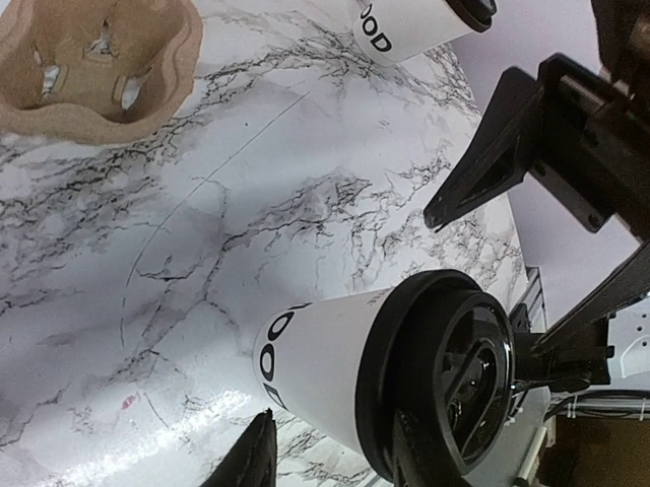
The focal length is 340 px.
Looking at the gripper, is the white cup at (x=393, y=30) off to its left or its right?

Right.

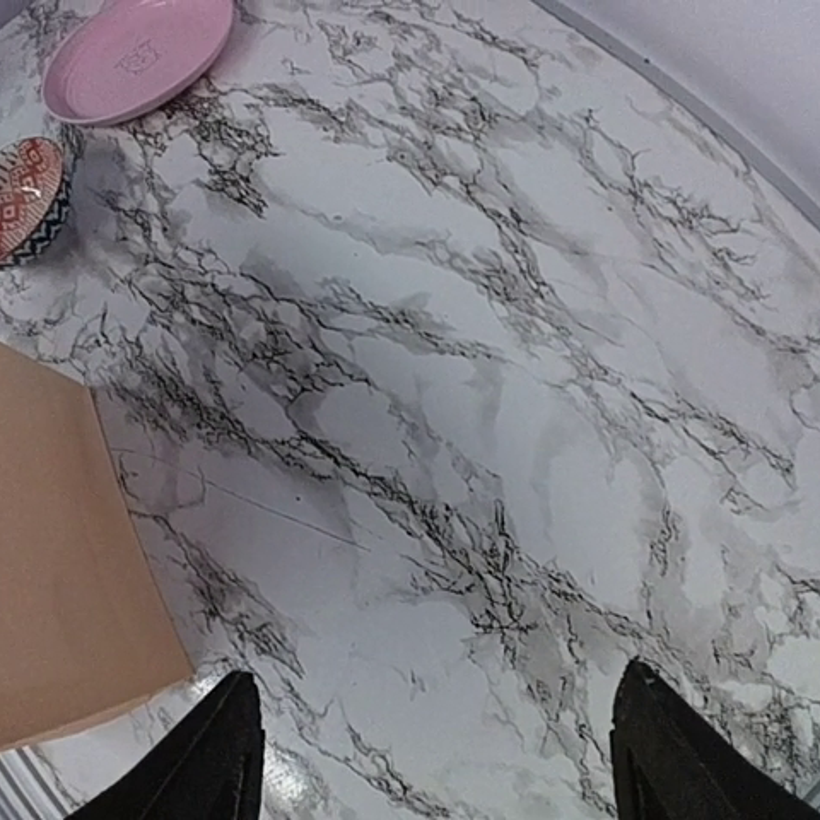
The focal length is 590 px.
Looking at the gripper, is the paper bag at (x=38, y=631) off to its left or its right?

Left.

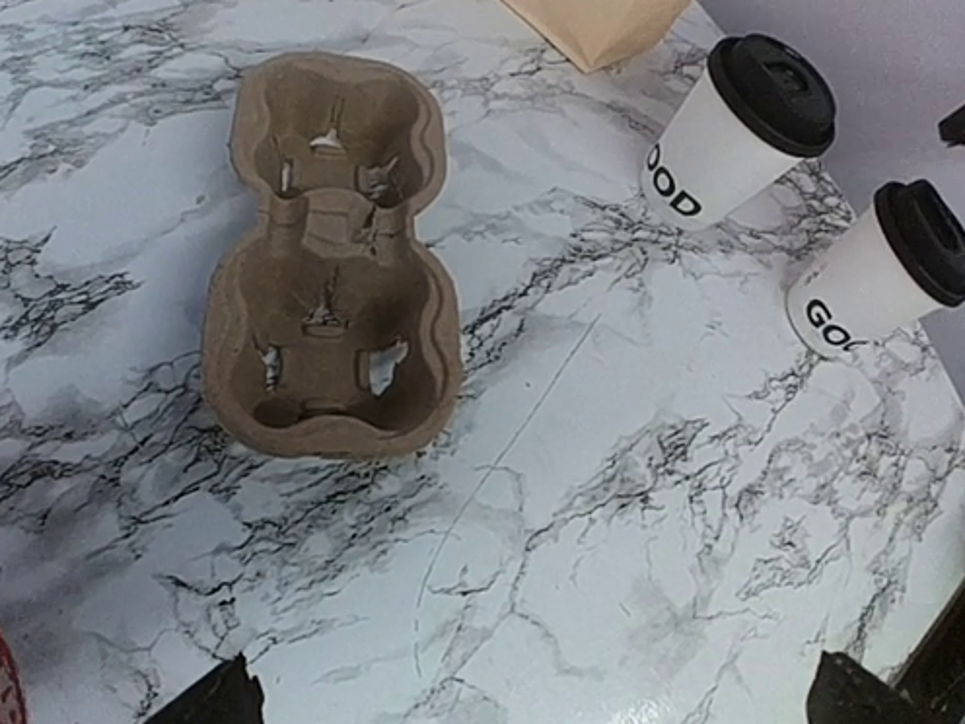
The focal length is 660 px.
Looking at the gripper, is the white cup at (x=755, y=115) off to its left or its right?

Right.

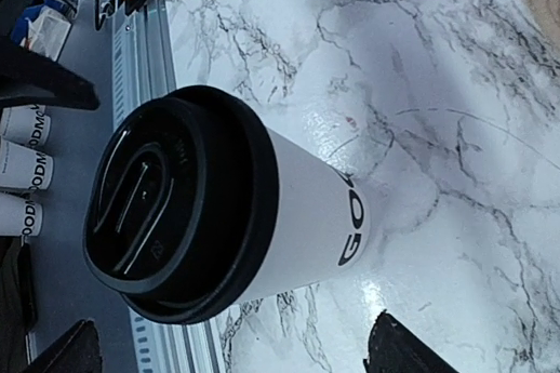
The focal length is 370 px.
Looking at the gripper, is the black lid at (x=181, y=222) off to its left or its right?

Left.

